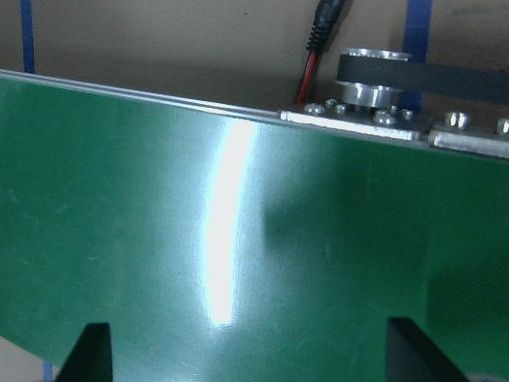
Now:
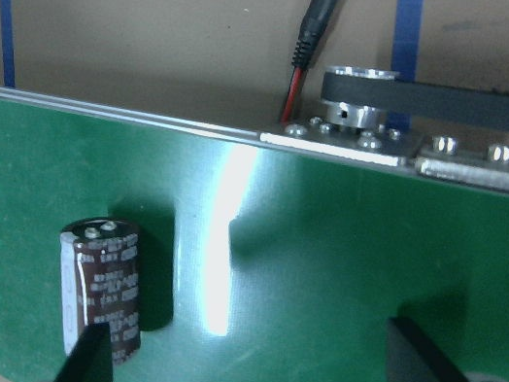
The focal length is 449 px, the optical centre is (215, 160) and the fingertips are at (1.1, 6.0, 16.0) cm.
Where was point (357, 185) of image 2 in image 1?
[373, 159]
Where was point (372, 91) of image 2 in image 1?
[386, 72]
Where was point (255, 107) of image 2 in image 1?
[271, 90]
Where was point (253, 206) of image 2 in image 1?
[272, 184]
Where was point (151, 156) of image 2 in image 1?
[169, 136]
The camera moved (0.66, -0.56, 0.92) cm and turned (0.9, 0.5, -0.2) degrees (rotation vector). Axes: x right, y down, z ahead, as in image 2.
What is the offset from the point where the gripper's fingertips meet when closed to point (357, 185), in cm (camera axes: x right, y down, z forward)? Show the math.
Same point in image 1: (373, 159)
Lens distortion: small
With the camera's turn undone = (373, 159) rotated by (-0.9, -0.5, 0.2) degrees = (369, 167)
Shift in y = 167 - 185 = -18 px
Pixels from centre = 167 - 160 = 7 px
Depth = (focal length · move down - pixels from centre · move ahead) / shift = (449 · (-0.56) - 7 · 0.92) / (-18) = (-251.44 - 6.44) / (-18) = -257.88 / (-18) = 14.3 cm
Right of the camera = (x - centre x) · depth / focal length = (357 - 215) · 14.3 / 449 = 4.5 cm
Down from the camera = (y - centre y) · depth / focal length = (185 - 160) · 14.3 / 449 = 0.8 cm
From the fingertips = (right, down, depth) - fingertips = (4.5, 0.8, 14.3) - (1.1, 6.0, 16.0) = (3.4, -5.2, -1.7) cm
If I closed now, would that point be between the fingertips? no
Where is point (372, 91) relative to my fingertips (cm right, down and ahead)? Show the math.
Same point in image 1: (386, 72)
Lens distortion: small
With the camera's turn undone = (386, 72) rotated by (-0.9, -0.5, 0.2) degrees = (381, 80)
Shift in y = 80 - 91 = -11 px
Pixels from centre = 80 - 160 = -80 px
Depth = (focal length · move down - pixels from centre · move ahead) / shift = (449 · (-0.56) - (-80) · 0.92) / (-11) = (-251.44 - (-73.6)) / (-11) = -177.84 / (-11) = 16.2 cm
Right of the camera = (x - centre x) · depth / focal length = (372 - 215) · 16.2 / 449 = 5.7 cm
Down from the camera = (y - centre y) · depth / focal length = (91 - 160) · 16.2 / 449 = -2.5 cm
From the fingertips = (right, down, depth) - fingertips = (5.7, -2.5, 16.2) - (1.1, 6.0, 16.0) = (4.6, -8.5, 0.2) cm
If I closed now, would that point be between the fingertips? no
